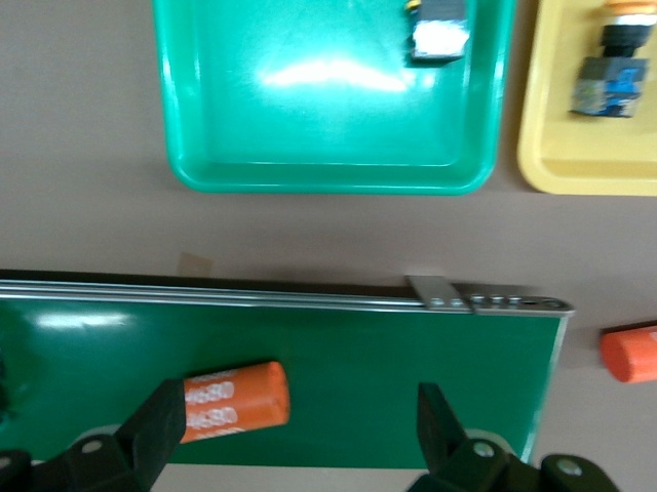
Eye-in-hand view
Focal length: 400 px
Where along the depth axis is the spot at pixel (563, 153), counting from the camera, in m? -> About 0.328 metres.
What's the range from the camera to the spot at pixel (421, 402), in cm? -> I'd say 13.8 centimetres.
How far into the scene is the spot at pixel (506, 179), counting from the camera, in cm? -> I'd estimate 33.4 centimetres.
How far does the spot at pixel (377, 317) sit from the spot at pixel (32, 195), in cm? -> About 30.3 centimetres, straight-line.
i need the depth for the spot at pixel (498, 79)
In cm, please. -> Around 29.0 centimetres.
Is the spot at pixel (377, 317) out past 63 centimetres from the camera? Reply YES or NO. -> NO
